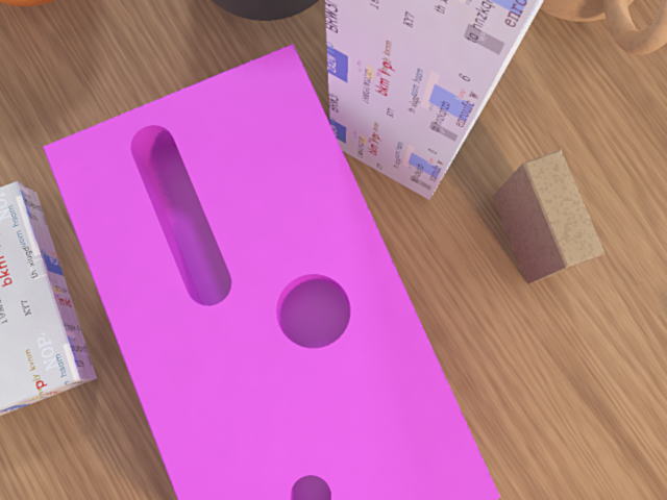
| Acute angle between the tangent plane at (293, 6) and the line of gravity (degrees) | 4 |
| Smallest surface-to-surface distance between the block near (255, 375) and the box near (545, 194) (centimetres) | 6.0 |
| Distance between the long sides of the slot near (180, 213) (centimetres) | 1.7 |
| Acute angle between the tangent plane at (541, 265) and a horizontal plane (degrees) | 90 |
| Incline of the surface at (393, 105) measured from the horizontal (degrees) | 90 |
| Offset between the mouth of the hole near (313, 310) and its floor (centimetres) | 2.1 |
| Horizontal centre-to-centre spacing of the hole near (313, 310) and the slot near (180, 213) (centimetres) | 6.2 |
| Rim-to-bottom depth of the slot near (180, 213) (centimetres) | 2.5 |
